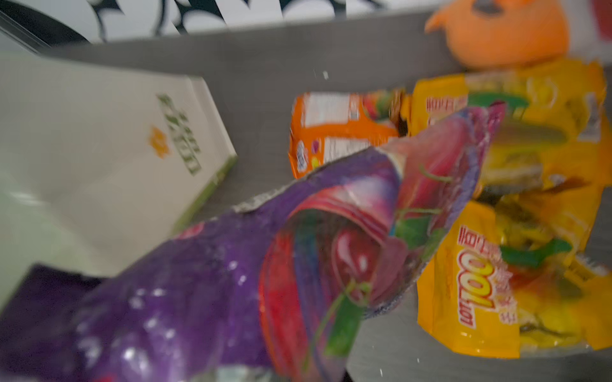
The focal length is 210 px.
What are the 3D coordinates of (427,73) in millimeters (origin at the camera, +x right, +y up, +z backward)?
(196, 163, -312)

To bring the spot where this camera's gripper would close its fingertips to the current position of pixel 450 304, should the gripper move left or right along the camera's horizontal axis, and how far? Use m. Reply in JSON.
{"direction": "right", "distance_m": 0.146}

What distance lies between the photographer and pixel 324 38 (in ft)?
1.199

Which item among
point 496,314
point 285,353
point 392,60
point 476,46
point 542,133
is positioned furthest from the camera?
point 392,60

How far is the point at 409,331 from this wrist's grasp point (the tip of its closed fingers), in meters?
0.225

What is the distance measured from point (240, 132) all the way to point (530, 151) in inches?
14.15

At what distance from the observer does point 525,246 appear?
188mm

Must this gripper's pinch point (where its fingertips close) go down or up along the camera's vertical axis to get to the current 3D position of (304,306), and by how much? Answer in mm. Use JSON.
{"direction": "up", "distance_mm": 23}

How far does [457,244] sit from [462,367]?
0.139 meters

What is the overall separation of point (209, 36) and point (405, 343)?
0.571 metres

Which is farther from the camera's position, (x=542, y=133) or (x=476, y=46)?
(x=476, y=46)

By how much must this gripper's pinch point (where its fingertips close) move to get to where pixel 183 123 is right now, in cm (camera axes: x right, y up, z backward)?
(-12.0, 12.1, -14.0)

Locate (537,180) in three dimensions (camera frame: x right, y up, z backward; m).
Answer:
(0.237, 0.011, -0.207)

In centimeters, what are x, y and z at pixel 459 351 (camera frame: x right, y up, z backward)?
(14.8, -13.2, -18.9)

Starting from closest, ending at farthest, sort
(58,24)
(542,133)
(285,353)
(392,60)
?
(285,353)
(542,133)
(392,60)
(58,24)

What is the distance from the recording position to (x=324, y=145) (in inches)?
11.21

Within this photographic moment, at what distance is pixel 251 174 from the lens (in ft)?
1.092

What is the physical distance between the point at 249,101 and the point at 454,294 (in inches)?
14.39

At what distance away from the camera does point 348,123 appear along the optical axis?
27.9 cm

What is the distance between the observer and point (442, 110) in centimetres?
24.9

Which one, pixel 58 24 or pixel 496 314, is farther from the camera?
pixel 58 24

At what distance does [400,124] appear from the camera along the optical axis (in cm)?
27.7

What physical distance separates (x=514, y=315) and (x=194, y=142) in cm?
33.6

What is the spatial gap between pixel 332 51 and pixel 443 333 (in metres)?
0.387

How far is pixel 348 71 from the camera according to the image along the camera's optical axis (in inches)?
13.40

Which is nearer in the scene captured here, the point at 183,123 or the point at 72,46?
the point at 183,123

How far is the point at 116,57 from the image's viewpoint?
0.463 m
